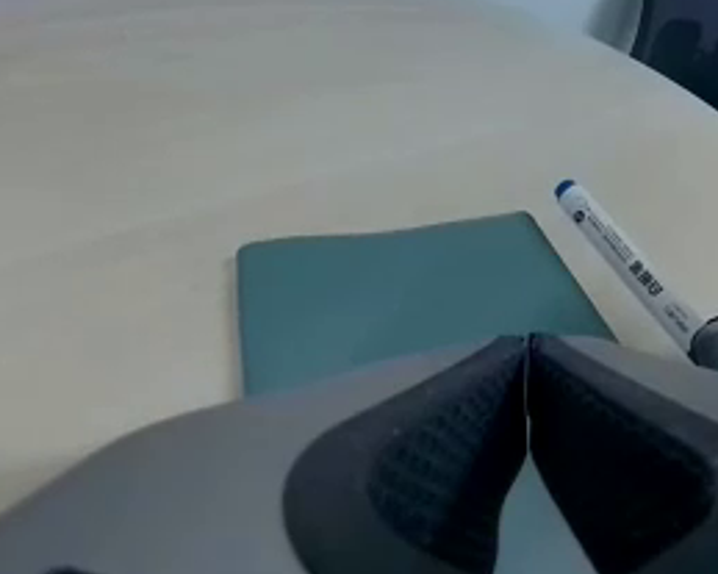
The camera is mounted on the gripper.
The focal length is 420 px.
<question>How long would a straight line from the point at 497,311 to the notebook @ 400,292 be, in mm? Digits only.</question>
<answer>48</answer>
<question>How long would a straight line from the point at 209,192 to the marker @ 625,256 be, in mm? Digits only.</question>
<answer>229</answer>
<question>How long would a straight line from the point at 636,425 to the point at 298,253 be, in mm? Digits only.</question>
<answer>177</answer>
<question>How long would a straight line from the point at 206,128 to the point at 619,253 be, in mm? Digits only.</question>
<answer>272</answer>
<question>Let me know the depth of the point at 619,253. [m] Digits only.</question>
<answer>0.178</answer>
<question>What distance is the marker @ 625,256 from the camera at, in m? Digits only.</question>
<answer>0.176</answer>
